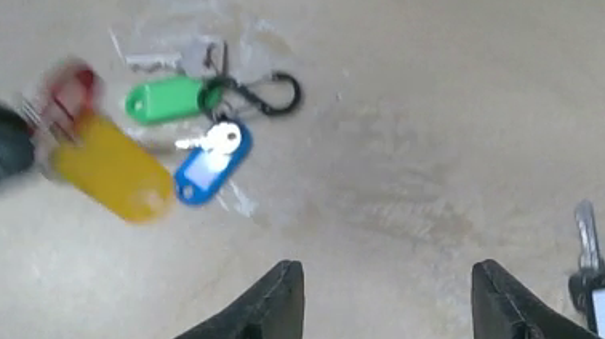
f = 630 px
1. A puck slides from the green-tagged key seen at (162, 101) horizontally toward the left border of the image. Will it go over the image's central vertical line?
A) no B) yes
A)
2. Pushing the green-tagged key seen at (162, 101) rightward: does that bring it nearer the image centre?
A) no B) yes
B)
